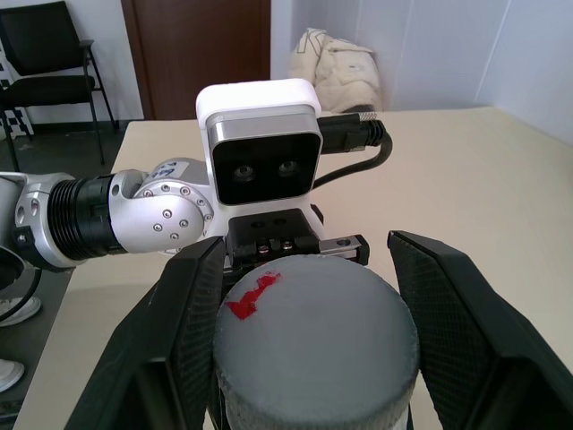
Give me the difference in range between the spot at pixel 110,219 and the spot at pixel 337,303, the first being farther. [cm] Number only.
=> 14.0
How far is the lid at 313,332 from the spot at pixel 337,303? [cm] Number only.
=> 1.0
how far the spot at pixel 269,203 from the spot at pixel 293,245
[cm] Number only.
=> 2.7
Tell me the distance from the viewpoint to the lid at 313,332. [cm] Number only.
=> 7.6
